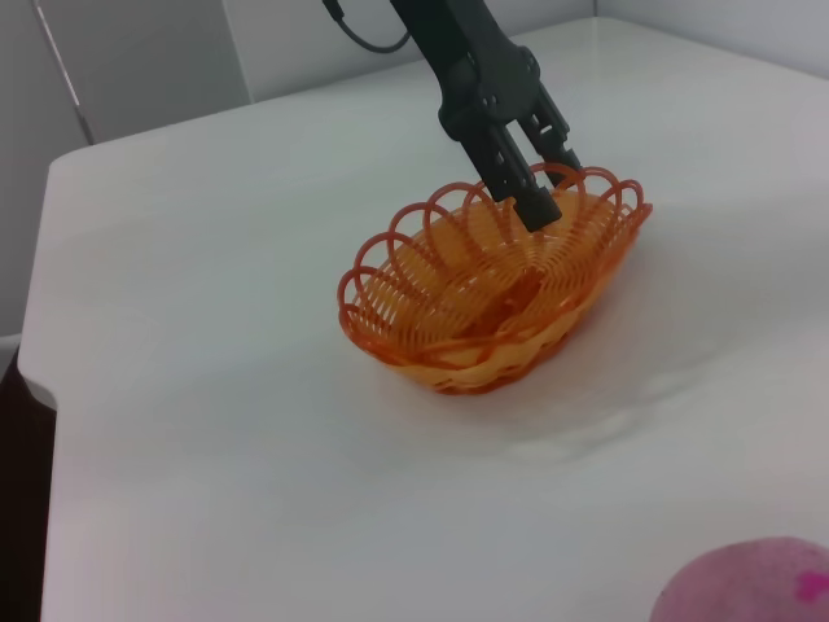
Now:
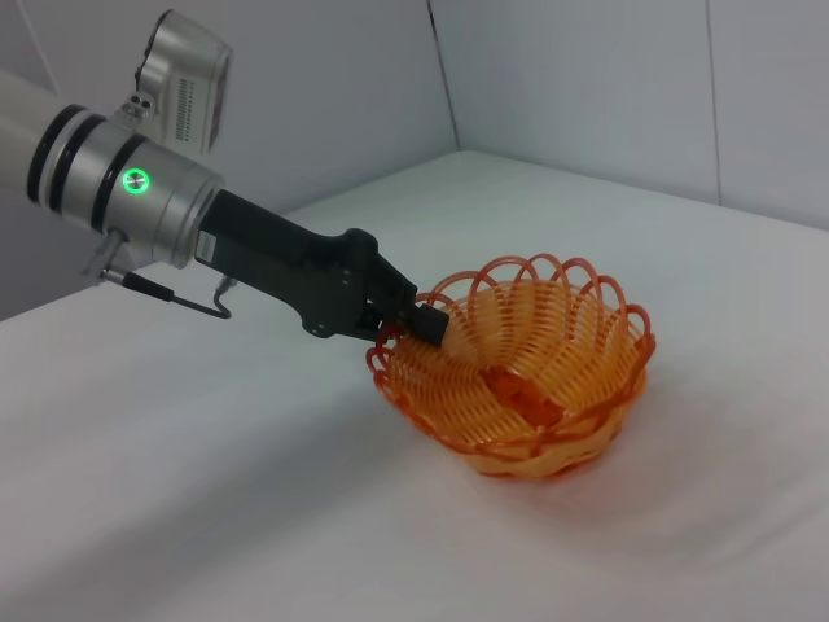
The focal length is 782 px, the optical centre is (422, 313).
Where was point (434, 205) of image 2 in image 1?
[563, 69]
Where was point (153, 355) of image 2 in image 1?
[271, 183]
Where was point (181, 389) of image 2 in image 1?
[299, 216]
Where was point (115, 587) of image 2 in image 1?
[237, 377]
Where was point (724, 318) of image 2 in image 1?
out of view
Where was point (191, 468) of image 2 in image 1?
[308, 286]
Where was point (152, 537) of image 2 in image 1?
[271, 339]
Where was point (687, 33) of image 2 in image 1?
out of view
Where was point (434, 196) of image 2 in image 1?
[564, 60]
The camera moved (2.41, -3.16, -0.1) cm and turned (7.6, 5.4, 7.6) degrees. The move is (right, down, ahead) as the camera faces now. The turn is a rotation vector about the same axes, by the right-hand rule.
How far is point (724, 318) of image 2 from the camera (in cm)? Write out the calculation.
In image 1: out of view, so can't triangulate
Depth by eye ≈ 45.3 cm
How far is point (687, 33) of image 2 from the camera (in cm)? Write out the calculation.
In image 1: out of view, so can't triangulate
Depth by eye ≈ 57.0 cm
